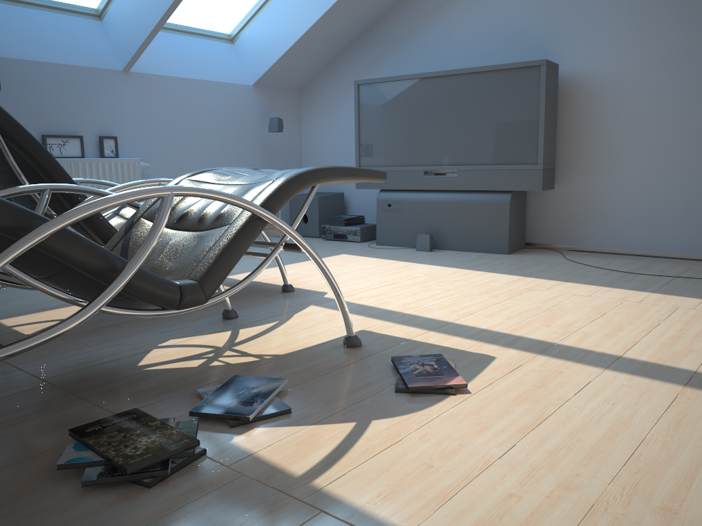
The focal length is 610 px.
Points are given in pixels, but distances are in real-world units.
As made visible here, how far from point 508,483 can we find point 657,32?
403cm

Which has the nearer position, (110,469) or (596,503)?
(596,503)

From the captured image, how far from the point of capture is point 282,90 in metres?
6.31

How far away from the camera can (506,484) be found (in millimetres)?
1373

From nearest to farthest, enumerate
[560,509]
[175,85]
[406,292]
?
[560,509] → [406,292] → [175,85]

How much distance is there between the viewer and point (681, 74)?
4225 millimetres

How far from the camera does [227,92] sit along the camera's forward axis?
5.77 metres

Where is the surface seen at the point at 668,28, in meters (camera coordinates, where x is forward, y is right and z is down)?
(4.24, 2.22, -1.64)

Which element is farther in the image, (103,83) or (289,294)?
(103,83)

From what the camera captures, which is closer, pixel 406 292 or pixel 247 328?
pixel 247 328

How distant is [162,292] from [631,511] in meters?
1.31

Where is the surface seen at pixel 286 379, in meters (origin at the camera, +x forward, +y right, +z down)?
(1.98, -0.21, 0.38)

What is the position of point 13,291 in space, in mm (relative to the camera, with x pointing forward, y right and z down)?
(3655, -2030, 171)

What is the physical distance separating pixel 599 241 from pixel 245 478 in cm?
402

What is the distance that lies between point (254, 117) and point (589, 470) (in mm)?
5241

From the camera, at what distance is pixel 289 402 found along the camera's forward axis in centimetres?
187

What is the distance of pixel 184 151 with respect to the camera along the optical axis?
546cm

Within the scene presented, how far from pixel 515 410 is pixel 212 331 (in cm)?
143

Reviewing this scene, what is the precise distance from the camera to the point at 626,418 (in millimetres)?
1708

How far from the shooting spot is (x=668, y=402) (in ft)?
5.97

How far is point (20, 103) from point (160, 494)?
396 centimetres

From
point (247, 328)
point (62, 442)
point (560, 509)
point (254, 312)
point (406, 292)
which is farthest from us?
point (406, 292)

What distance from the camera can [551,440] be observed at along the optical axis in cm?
158
